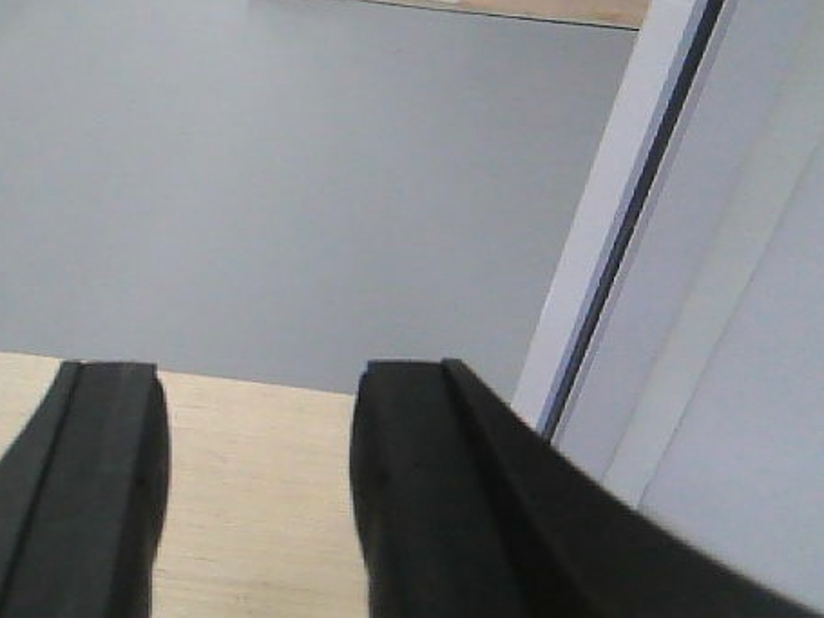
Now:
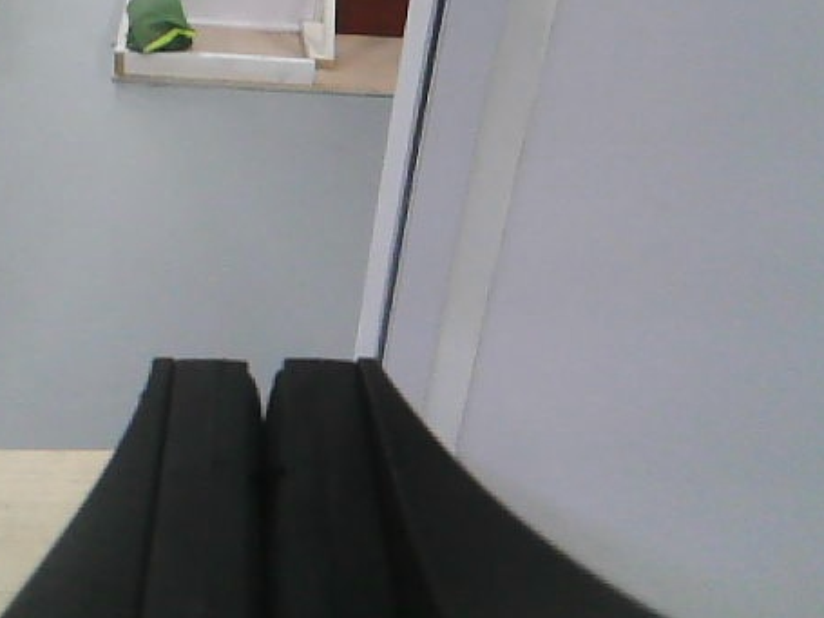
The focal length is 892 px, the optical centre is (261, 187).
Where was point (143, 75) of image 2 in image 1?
out of view
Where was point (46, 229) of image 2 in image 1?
[173, 145]
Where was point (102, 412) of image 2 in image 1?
[220, 344]
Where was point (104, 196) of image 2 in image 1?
[232, 114]
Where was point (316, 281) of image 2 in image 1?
[449, 225]
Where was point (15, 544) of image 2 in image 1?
hidden
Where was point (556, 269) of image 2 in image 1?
[812, 322]
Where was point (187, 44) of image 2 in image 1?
out of view
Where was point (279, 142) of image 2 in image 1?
[419, 67]
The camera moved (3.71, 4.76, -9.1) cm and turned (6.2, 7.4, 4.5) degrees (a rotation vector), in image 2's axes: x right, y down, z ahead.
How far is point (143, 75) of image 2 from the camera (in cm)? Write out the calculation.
Match in image 1: out of view, so can't triangulate
Depth by eye ≈ 270.0 cm
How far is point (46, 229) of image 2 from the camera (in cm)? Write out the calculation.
Match in image 1: (173, 145)
Lens distortion: small
Corrected for the turn = (173, 145) rotated by (-6.2, -7.4, -4.5) degrees = (55, 254)
Parallax in y = 254 - 229 = 25 px
Pixels from centre = 254 - 187 = 67 px
Depth = (focal length * move down - pixels from centre * move ahead) / parallax = (892 * 4.76 - 67 * (-9.1)) / 25 = (4245.92 - (-609.7)) / 25 = 4855.62 / 25 = 194.2 cm
